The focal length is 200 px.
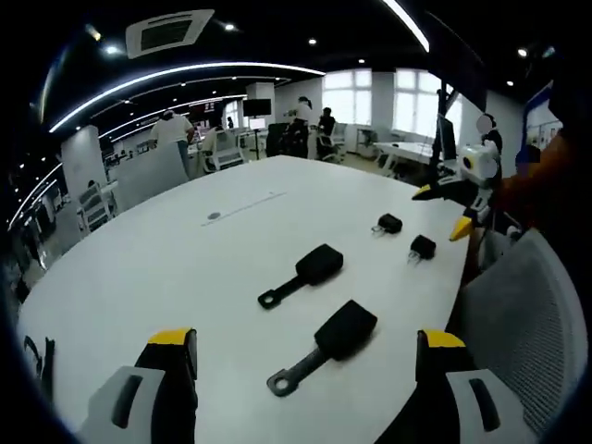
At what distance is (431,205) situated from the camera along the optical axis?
22.38 inches

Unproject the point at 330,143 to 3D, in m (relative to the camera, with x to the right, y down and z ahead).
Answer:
(0.518, -1.967, 3.810)

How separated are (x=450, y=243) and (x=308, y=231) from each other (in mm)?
360

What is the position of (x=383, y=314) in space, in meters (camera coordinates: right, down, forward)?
(0.114, 0.115, 0.258)

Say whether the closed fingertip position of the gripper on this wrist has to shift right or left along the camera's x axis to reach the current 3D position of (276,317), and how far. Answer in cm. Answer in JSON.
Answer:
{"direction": "left", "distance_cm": 4.6}

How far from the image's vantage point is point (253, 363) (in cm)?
20.1

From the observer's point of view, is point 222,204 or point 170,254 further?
point 222,204

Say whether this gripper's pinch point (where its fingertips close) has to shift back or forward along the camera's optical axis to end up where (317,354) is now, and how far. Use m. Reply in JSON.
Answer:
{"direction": "forward", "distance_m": 0.094}

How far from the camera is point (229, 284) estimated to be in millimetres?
309

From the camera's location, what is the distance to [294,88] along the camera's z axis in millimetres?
5145

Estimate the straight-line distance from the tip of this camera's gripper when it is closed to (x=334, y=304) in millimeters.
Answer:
172

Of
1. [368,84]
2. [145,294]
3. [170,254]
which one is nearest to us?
[145,294]

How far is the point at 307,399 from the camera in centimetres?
16.4

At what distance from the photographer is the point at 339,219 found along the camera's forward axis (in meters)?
0.483

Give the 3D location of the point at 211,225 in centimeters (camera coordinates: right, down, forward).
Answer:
(-24.8, -3.0, 47.0)

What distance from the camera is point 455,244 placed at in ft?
1.274

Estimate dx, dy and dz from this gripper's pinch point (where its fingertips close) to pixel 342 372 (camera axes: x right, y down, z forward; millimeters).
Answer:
(40, 104, 76)

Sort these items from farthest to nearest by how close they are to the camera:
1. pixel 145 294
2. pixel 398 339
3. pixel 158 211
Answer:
pixel 158 211
pixel 145 294
pixel 398 339

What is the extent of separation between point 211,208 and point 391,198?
583 millimetres

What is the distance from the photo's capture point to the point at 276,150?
8.916 ft

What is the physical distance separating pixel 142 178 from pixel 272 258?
102.8 centimetres

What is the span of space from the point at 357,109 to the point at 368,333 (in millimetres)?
5429

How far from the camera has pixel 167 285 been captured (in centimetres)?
29.7

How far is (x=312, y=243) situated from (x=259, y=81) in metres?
7.084

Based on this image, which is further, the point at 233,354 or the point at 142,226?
the point at 142,226

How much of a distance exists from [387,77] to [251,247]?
17.183 feet

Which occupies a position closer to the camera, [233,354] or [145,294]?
[233,354]
